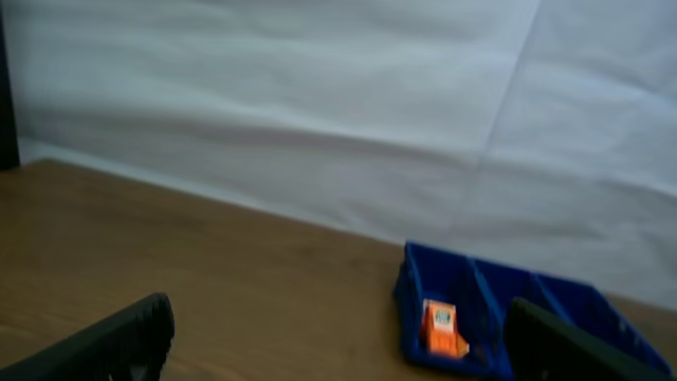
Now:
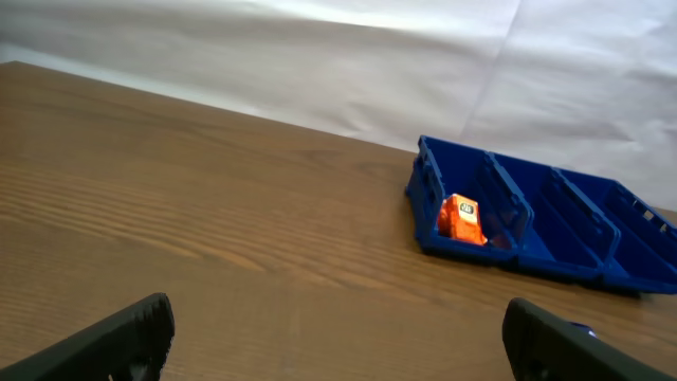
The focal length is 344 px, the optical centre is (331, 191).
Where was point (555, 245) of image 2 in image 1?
hidden
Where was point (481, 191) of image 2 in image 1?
[463, 295]
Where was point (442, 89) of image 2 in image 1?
[428, 191]
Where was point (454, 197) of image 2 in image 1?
[431, 308]
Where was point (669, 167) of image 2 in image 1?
[649, 266]
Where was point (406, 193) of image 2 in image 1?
[394, 295]
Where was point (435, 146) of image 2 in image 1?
[418, 253]
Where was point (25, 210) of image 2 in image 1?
[40, 322]
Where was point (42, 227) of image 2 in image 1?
[53, 341]
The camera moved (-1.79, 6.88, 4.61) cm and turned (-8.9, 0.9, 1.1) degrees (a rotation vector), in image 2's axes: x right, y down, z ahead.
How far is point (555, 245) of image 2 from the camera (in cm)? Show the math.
Same point in image 1: hidden, so can't triangulate
Depth ≈ 43.2 cm
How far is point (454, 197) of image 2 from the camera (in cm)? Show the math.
Same point in image 1: (431, 308)
Lens distortion: small
Corrected for the turn = (431, 308) rotated by (8.9, -0.9, -1.1) degrees = (423, 249)
Disparity in y = 249 - 197 = 52 px
Pixels from centre = 249 - 191 = 58 px
Depth = (focal length · move down - pixels from centre · move ahead) / disparity = (344 · 6.88 - 58 · 4.61) / 52 = (2366.72 - 267.38) / 52 = 2099.34 / 52 = 40.4 cm
